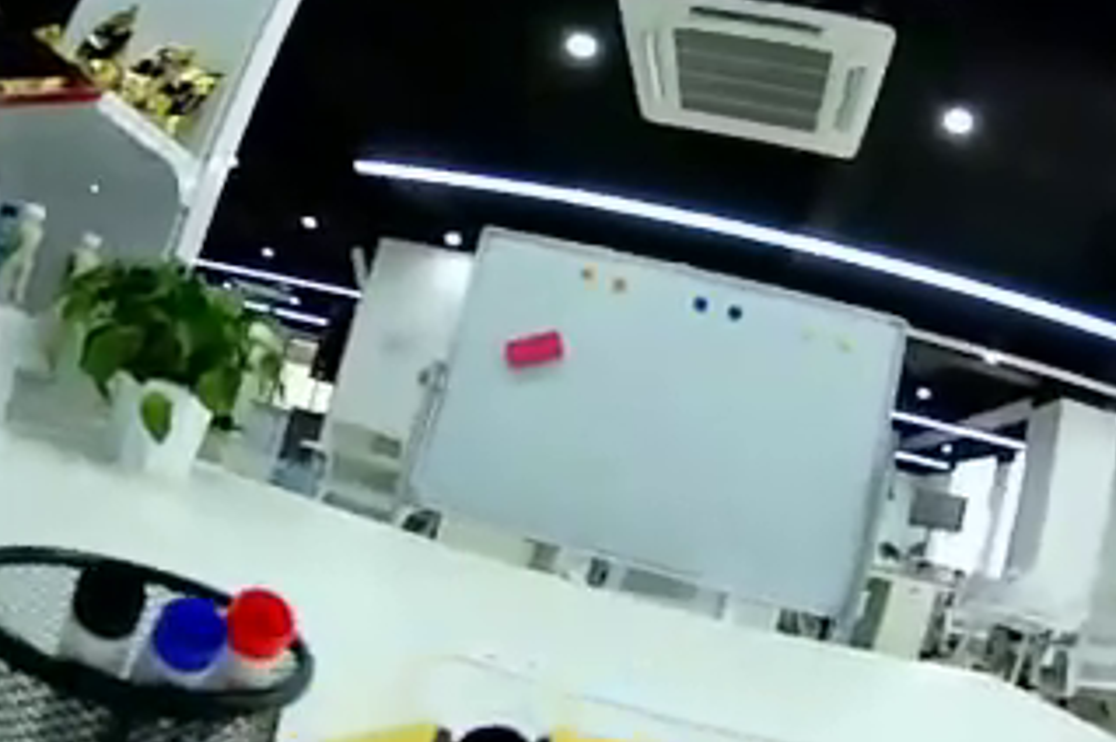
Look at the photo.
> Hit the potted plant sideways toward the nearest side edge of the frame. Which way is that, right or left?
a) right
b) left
b
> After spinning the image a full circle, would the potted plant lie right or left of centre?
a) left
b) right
a
